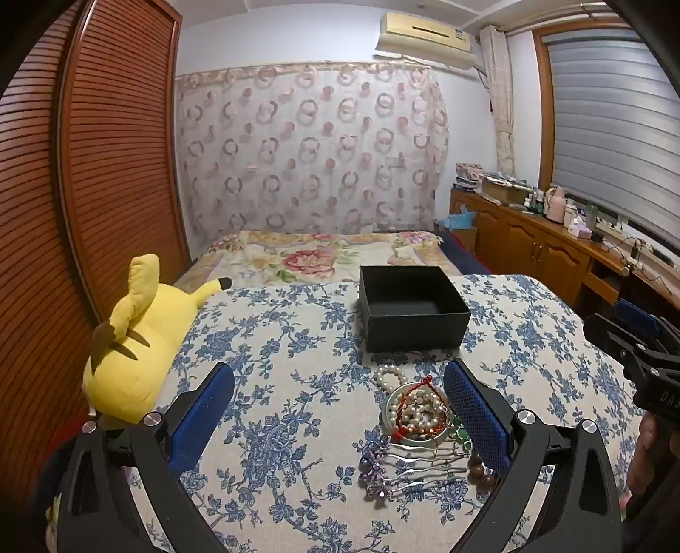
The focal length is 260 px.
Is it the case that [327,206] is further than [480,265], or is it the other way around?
[327,206]

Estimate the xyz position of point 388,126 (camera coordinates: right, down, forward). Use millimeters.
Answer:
(405, -1353, 1842)

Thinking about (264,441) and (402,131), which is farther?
(402,131)

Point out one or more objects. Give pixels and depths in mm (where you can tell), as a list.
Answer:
- blue-flowered cloth [298,340]: 334 mm
- slatted wooden wardrobe [85,171]
- purple-flowered hair comb [383,467]: 188 mm
- yellow plush toy [127,352]: 391 mm
- flowered cover [318,255]: 1306 mm
- cluttered wooden cabinet [552,238]: 1126 mm

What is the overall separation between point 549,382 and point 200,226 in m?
2.441

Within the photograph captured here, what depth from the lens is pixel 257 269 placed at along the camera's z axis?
114.1cm

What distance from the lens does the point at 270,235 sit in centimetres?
143.4

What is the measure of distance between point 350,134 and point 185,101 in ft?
4.786

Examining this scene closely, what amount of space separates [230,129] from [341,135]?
0.905 meters

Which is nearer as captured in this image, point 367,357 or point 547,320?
point 367,357

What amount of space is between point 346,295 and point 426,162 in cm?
206.6

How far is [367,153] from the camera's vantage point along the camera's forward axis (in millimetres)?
1951

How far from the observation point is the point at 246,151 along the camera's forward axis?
1.808 metres

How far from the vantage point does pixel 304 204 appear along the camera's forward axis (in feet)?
6.885

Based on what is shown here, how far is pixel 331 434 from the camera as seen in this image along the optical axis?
0.720ft

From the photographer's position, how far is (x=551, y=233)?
1130mm

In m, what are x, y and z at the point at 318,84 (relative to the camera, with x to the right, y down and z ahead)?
(-0.167, -1.633, 1.618)

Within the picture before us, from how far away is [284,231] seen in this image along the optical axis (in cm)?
218.6
